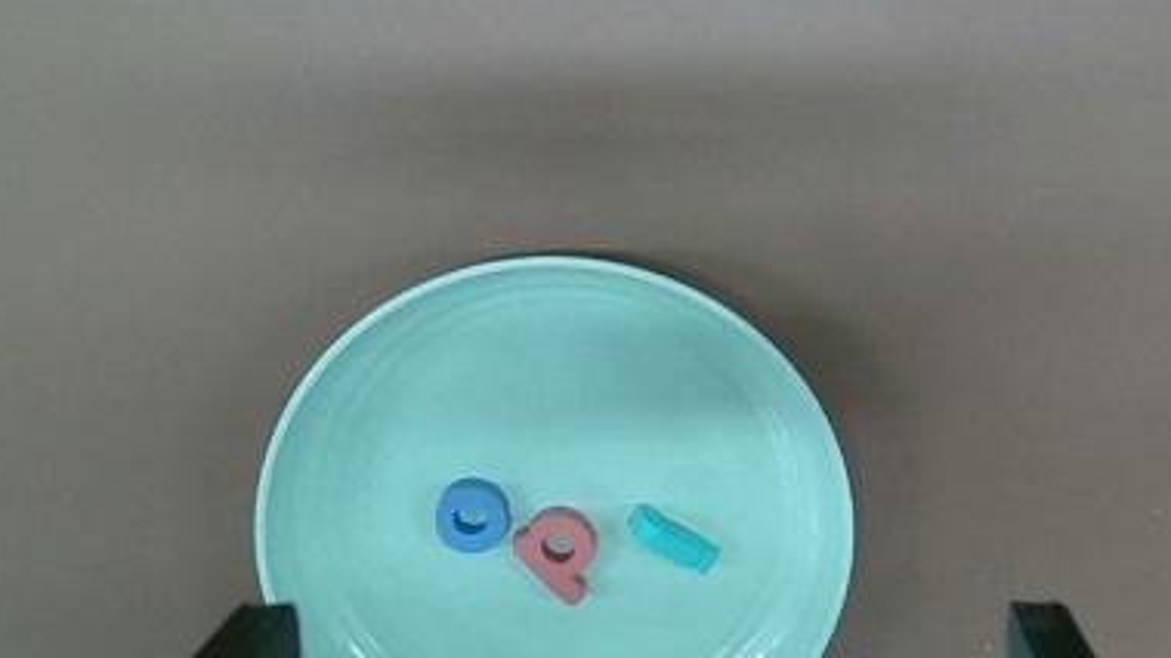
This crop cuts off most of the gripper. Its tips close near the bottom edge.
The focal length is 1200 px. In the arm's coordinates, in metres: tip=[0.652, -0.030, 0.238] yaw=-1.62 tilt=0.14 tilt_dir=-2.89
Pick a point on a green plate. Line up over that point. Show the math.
Green plate: pixel (594, 387)
Where the gripper would land: (671, 203)
Gap right in the picture: about -0.028 m
Gap up in the picture: about -0.061 m
Picture right, in the arm's axes = (cos(yaw), sin(yaw)) = (cos(-1.62), sin(-1.62)) = (-0.049, -0.999)
Picture up, in the arm's axes = (-sin(yaw), cos(yaw)) = (0.999, -0.049)
Move = gap right * picture right + gap up * picture up = -0.028 * (-0.049, -0.999) + (-0.061) * (0.999, -0.049) = (-0.060, 0.031) m
New position = tip + move = (0.652, -0.030) + (-0.060, 0.031) = (0.592, 0.001) m
Length of the move = sqrt((-0.060)^2 + 0.031^2) = 0.068 m
Lined up before moving (within 0.02 m)? 0.068 >= 0.02, so no
